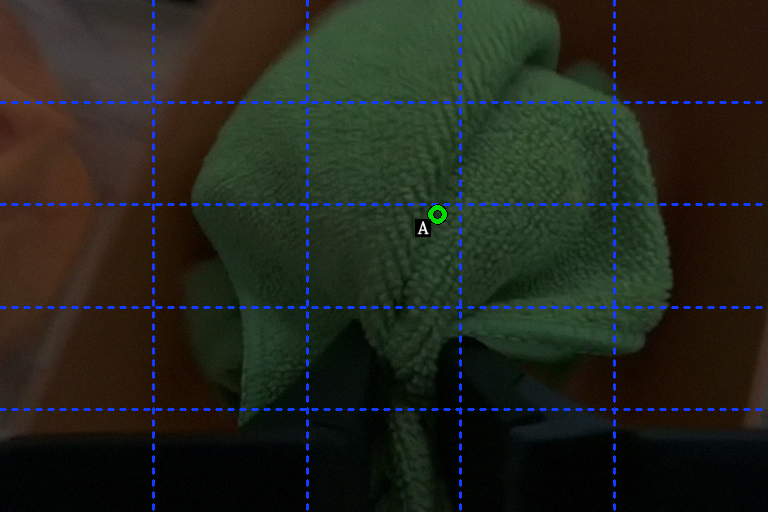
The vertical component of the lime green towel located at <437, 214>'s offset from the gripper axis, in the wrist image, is 1.3 in up.
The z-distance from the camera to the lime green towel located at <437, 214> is 3.5 in.
